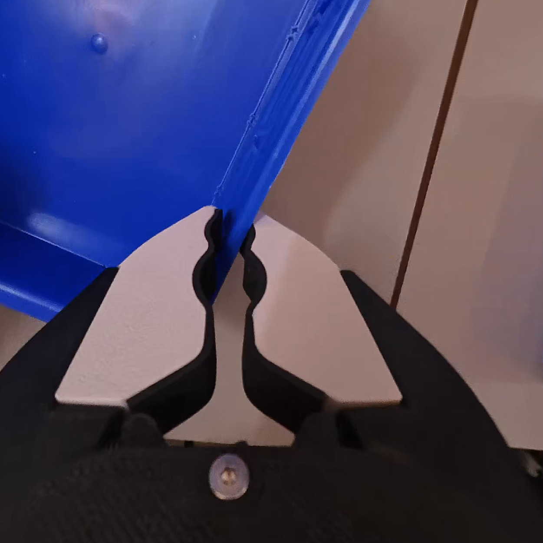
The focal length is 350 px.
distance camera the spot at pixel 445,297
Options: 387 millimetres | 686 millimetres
387 millimetres
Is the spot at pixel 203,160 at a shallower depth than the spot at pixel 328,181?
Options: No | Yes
Yes
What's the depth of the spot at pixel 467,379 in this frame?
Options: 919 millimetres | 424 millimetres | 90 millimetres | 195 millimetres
424 millimetres
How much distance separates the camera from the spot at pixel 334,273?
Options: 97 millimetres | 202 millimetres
97 millimetres
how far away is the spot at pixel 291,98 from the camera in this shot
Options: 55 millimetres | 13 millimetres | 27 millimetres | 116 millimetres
116 millimetres
